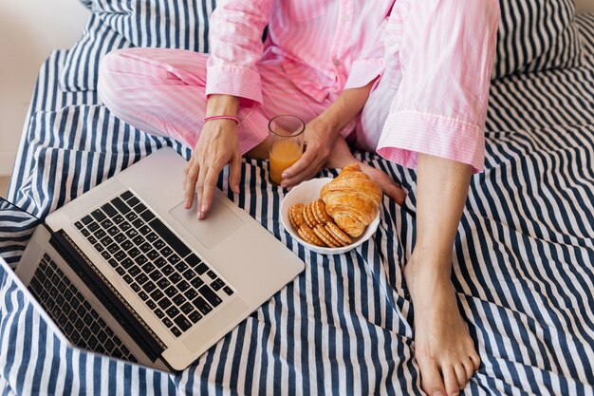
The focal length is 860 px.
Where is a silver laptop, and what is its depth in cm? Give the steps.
Pixel: (153, 268)
Edges: (19, 265), (301, 268)
Apparent size = √((301 − 19)² + (268 − 265)²) = 282 px
True size ≈ 48.1 cm
Distance from the camera = focal length × true size ÷ apparent size = 860 × 48.1 ÷ 282 = 146.7 cm
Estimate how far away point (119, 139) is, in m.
1.702
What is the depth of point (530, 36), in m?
1.901
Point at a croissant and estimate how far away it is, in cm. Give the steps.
Pixel: (352, 199)
Edges: (350, 164), (354, 236)
Apparent size = √((354 − 350)² + (236 − 164)²) = 72 px
True size ≈ 12.6 cm
Distance from the camera = focal length × true size ÷ apparent size = 860 × 12.6 ÷ 72 = 150.5 cm
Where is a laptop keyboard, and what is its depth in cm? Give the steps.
Pixel: (154, 262)
Edges: (97, 209), (209, 313)
Apparent size = √((209 − 97)² + (313 − 209)²) = 153 px
True size ≈ 26.3 cm
Distance from the camera = focal length × true size ÷ apparent size = 860 × 26.3 ÷ 153 = 147.8 cm
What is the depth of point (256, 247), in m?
1.515
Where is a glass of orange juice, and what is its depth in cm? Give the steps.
Pixel: (285, 143)
Edges: (276, 183), (290, 116)
Apparent size = √((290 − 276)² + (183 − 116)²) = 68 px
True size ≈ 12.8 cm
Distance from the camera = focal length × true size ÷ apparent size = 860 × 12.8 ÷ 68 = 161.9 cm
